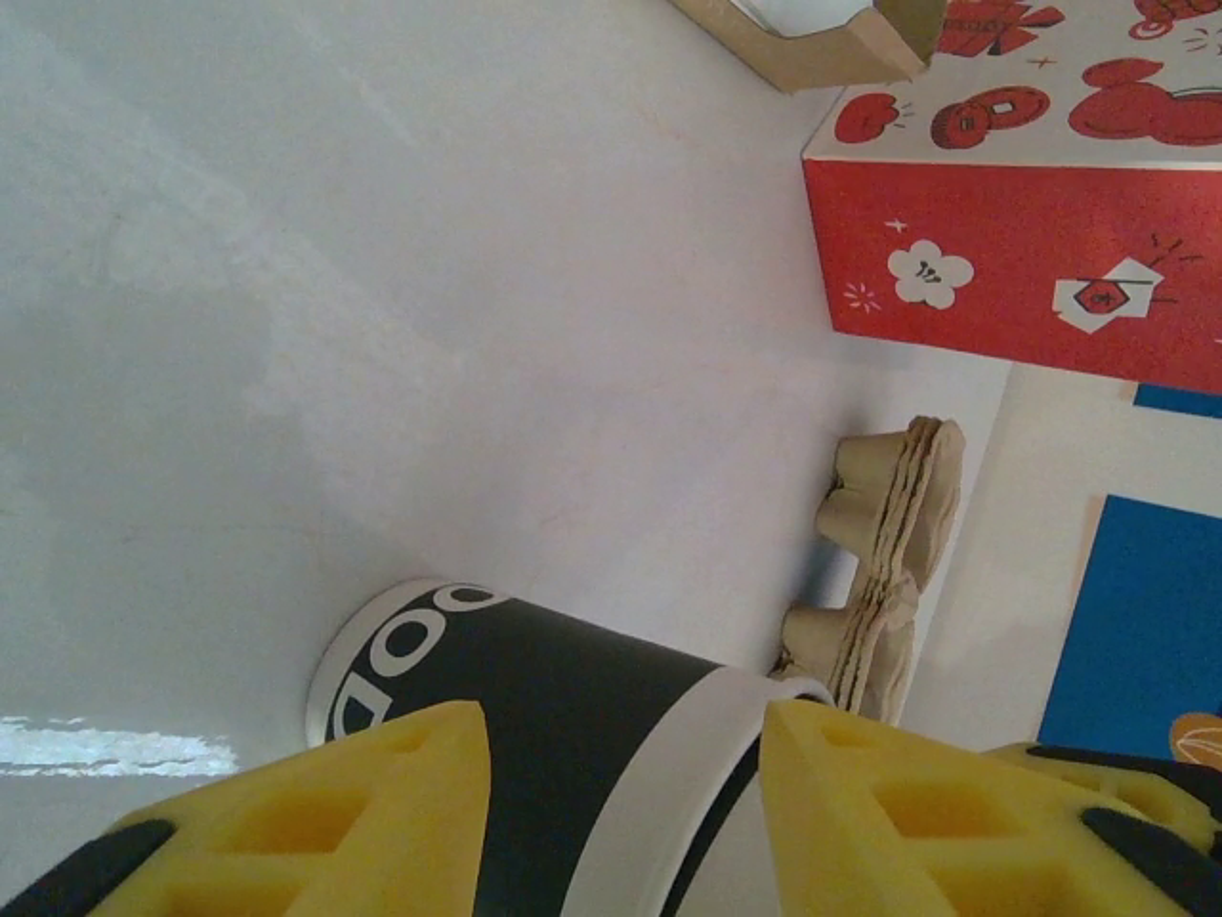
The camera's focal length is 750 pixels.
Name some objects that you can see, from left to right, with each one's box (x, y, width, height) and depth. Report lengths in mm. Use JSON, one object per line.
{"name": "cardboard cup carrier", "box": [307, 581, 520, 336], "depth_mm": 123}
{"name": "cardboard box", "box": [672, 0, 273, 94], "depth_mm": 254}
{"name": "cardboard box", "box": [804, 0, 418, 392], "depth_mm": 285}
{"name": "blue card", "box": [1039, 497, 183, 261], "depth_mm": 757}
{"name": "blue card", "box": [1134, 384, 88, 34], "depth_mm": 841}

